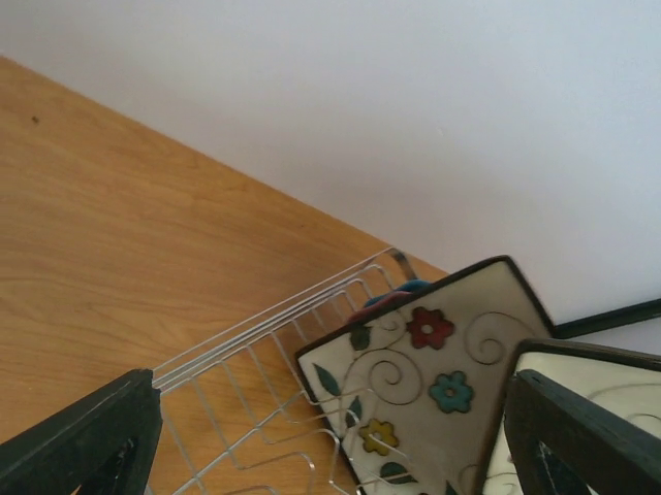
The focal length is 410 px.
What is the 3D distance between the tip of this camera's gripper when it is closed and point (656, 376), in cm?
16.8

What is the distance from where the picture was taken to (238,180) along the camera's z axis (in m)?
0.461

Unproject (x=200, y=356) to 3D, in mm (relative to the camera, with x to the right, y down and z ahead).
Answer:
(-108, 92, 345)

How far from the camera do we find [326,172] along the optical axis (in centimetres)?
46.9

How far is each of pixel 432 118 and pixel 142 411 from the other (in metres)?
0.382

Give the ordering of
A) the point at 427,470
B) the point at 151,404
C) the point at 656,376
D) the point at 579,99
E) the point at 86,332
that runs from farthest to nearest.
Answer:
the point at 579,99
the point at 427,470
the point at 86,332
the point at 656,376
the point at 151,404

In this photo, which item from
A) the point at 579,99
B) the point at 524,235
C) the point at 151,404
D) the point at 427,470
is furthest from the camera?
the point at 524,235

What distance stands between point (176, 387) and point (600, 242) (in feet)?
2.049

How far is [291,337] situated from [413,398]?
139 millimetres

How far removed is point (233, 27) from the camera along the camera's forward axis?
0.320m

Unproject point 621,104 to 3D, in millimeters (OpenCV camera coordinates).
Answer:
(284, -139, 386)

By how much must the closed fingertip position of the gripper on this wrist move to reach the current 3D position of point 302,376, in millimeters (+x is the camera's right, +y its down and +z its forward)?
(-25, 84, 280)

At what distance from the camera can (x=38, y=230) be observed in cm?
30.3

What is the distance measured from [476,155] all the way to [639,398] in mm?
312

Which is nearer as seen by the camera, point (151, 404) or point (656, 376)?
point (151, 404)

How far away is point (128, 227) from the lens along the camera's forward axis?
1.155 feet

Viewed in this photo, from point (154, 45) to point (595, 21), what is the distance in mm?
357

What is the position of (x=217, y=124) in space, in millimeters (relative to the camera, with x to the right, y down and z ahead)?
(-111, -126, 407)

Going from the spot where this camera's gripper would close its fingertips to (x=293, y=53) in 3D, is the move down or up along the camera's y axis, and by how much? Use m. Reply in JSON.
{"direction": "up", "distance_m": 0.200}

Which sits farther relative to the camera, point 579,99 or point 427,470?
point 579,99

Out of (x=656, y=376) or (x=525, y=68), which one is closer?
(x=656, y=376)

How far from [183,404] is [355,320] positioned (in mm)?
156

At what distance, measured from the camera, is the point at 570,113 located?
1.296ft

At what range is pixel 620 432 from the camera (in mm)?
62

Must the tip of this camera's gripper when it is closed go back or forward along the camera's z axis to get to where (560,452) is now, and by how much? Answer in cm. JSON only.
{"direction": "back", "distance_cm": 2.2}

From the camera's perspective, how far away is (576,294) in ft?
2.576

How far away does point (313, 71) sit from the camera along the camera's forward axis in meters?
0.355
